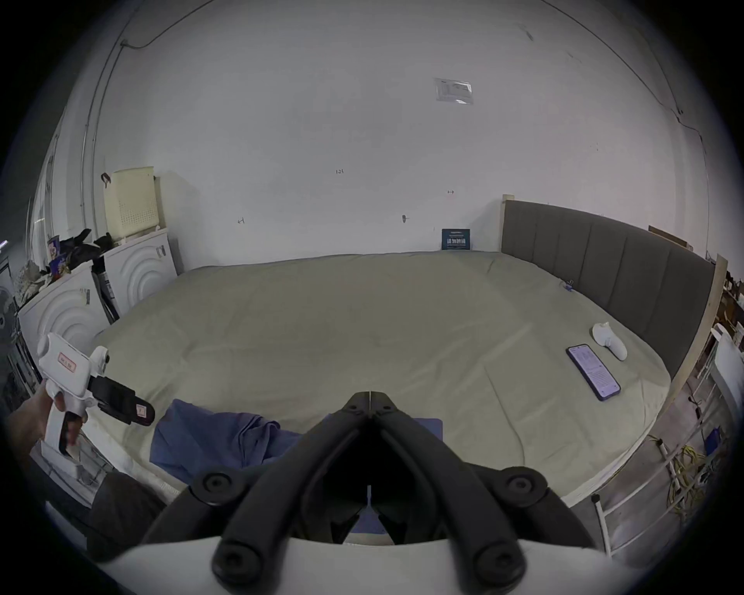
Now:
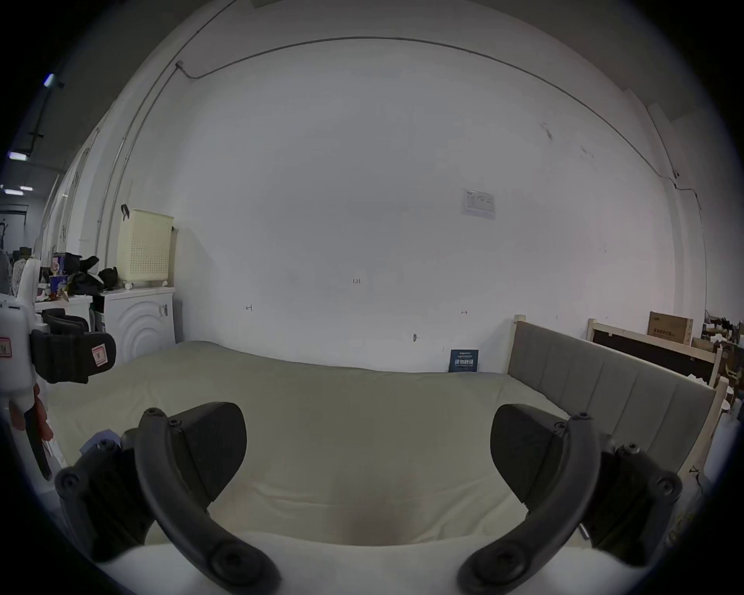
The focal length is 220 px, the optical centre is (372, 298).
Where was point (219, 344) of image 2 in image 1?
[219, 266]
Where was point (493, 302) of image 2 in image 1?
[478, 182]
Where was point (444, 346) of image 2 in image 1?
[434, 226]
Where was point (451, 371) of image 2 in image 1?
[444, 249]
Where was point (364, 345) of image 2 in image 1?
[355, 232]
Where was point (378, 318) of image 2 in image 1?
[365, 203]
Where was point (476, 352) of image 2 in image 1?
[467, 231]
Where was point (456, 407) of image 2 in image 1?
[448, 272]
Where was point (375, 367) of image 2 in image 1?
[368, 252]
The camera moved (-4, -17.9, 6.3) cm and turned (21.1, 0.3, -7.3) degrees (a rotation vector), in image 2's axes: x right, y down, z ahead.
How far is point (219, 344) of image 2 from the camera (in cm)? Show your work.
Same point in image 1: (219, 266)
Lens distortion: too large to triangulate
Depth by eye ≈ 119.9 cm
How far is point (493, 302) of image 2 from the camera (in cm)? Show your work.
Same point in image 1: (478, 182)
Lens distortion: too large to triangulate
Depth by eye ≈ 113.4 cm
